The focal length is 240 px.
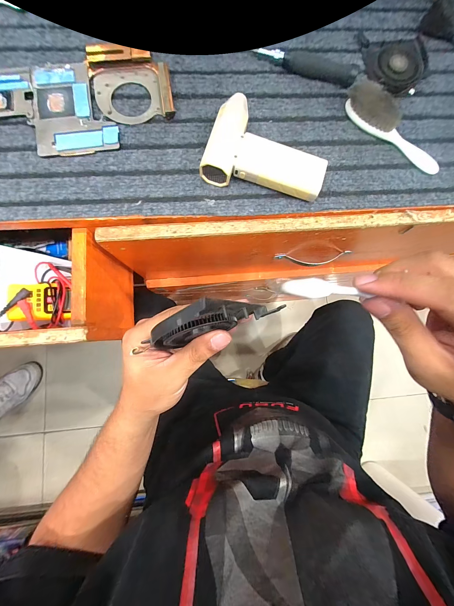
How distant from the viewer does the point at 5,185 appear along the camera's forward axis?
279 mm

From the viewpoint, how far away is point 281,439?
29.4cm

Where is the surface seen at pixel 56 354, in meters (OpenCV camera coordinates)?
(-0.717, 0.214, 0.992)

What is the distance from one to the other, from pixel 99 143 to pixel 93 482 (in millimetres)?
377

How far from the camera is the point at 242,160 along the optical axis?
0.885 ft

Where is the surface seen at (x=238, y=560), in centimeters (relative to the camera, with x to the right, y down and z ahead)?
(0.9, 20.6, 18.9)

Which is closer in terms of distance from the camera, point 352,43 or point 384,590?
point 384,590

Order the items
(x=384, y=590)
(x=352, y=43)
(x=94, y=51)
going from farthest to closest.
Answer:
(x=352, y=43) → (x=94, y=51) → (x=384, y=590)

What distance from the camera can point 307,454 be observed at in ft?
0.907

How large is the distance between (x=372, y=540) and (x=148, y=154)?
44.3cm

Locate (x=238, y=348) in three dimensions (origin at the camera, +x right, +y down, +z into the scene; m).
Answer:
(0.048, 0.197, 1.021)

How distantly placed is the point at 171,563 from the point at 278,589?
0.081m

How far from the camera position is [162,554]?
0.187m

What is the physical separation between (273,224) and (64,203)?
0.252 meters

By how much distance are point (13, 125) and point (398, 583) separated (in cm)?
58.1

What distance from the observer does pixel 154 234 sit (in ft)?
0.929

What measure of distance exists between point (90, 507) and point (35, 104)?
1.514 feet

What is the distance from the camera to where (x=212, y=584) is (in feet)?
0.543

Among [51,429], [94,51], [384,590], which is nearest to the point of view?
[384,590]

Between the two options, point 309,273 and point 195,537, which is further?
point 309,273

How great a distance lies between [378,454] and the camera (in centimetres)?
96.4

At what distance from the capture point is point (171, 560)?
7.13 inches

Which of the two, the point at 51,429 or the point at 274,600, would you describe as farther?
the point at 51,429
